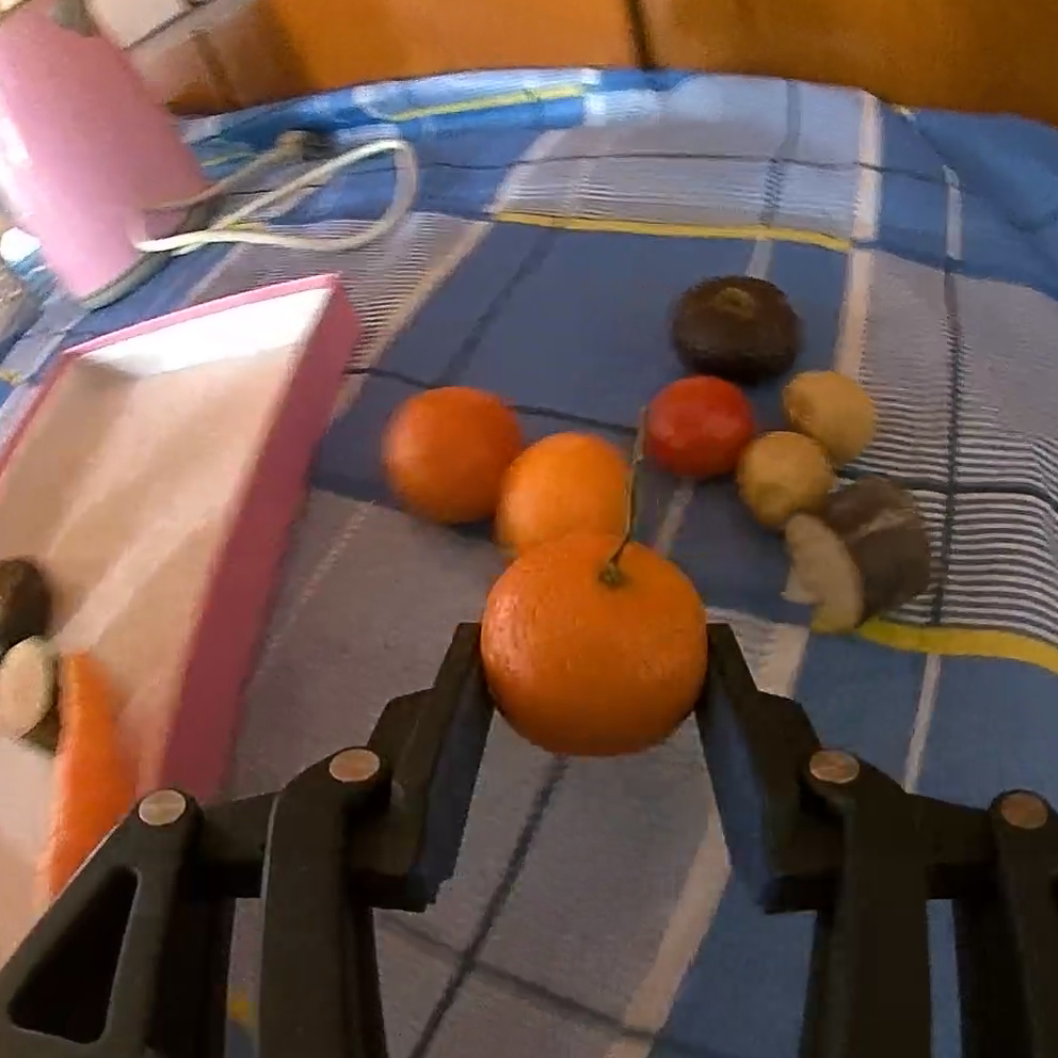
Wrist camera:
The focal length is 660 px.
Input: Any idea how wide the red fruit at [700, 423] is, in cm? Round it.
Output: About 3 cm, judging by the image.
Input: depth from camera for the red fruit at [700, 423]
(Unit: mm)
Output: 179 mm or so.
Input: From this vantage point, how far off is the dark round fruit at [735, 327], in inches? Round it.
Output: Close to 8 in.
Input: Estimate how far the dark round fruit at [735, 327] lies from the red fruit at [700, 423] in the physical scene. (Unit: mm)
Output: Best guess: 41 mm.
